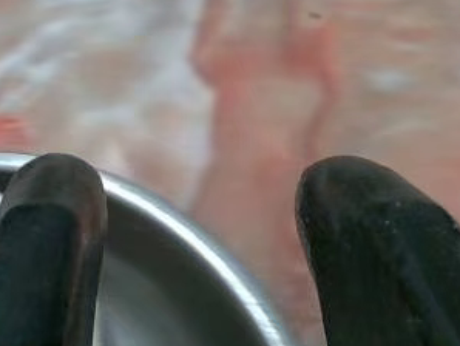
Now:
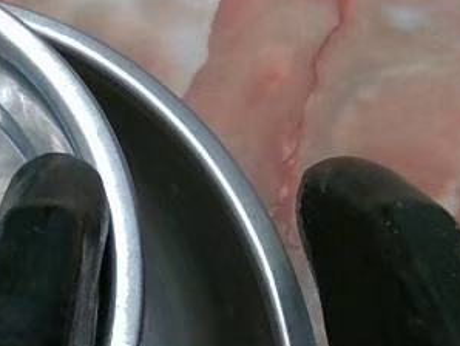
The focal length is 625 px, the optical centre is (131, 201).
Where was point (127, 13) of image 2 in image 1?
[132, 127]
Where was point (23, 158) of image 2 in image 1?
hidden
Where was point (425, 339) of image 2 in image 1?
on the gripper
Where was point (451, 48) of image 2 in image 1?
[437, 99]
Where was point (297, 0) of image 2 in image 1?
[284, 84]
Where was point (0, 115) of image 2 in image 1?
hidden
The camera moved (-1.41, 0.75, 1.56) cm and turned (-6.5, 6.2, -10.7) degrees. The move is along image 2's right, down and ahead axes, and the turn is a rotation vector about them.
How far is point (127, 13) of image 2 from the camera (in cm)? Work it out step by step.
In image 1: (132, 127)
Lens distortion: small
With the camera's turn undone = (132, 127) rotated by (6.5, -6.2, 10.7) degrees = (85, 49)
Shift in x = 85 - 127 = -42 px
Pixels from centre = 85 - 131 = -46 px
Depth = (focal length * move right - pixels from centre * move ahead) / shift = (625 * (-1.41) - (-46) * 1.56) / (-42) = (-881.25 - (-71.76)) / (-42) = -809.49 / (-42) = 19.3 cm
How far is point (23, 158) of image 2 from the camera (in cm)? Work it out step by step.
In image 1: hidden, so can't triangulate
Depth by eye: about 12.6 cm
